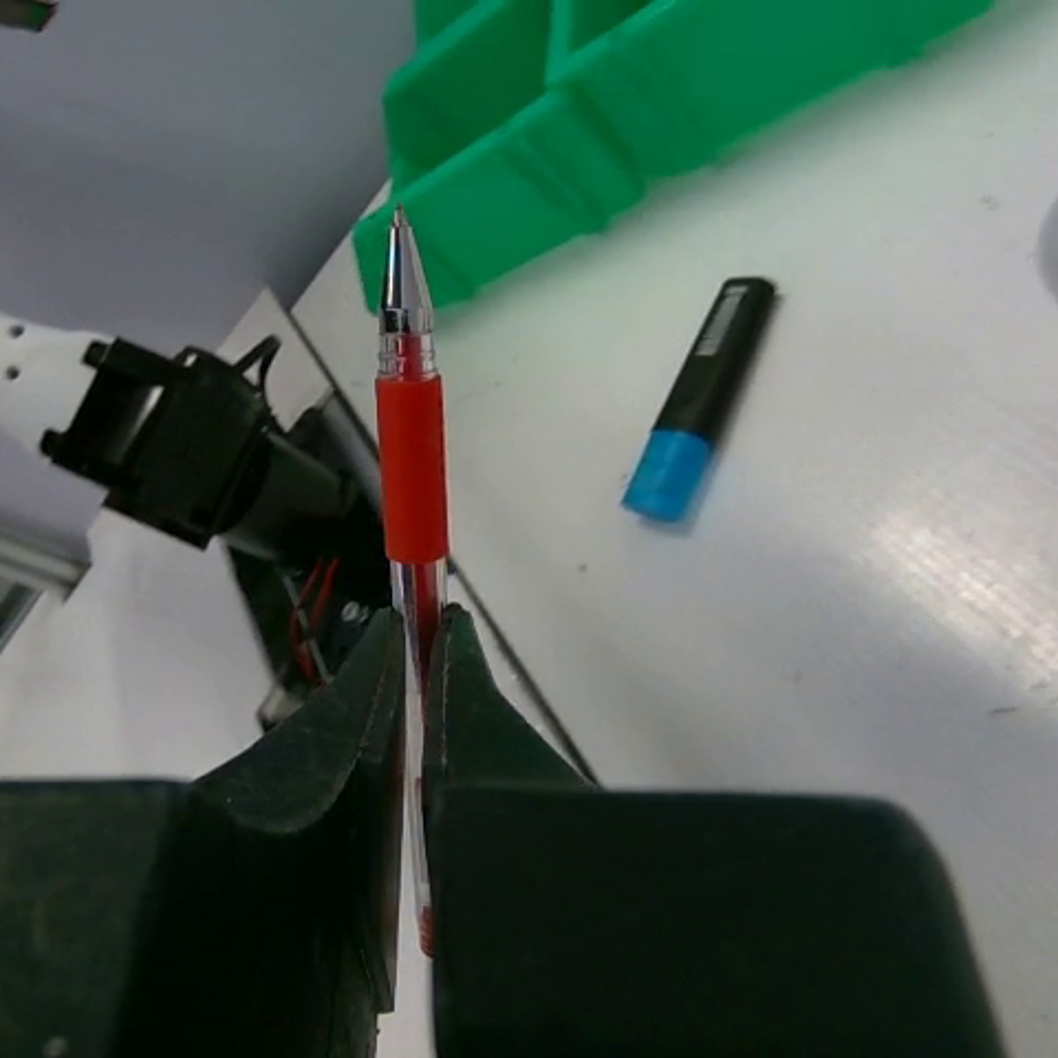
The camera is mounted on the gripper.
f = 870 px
Of the blue-ended highlighter and the red pen, the camera is farther from the blue-ended highlighter.
The estimated length of the blue-ended highlighter is 10.4 centimetres.
The real width of the blue-ended highlighter is roughly 2.4 centimetres.
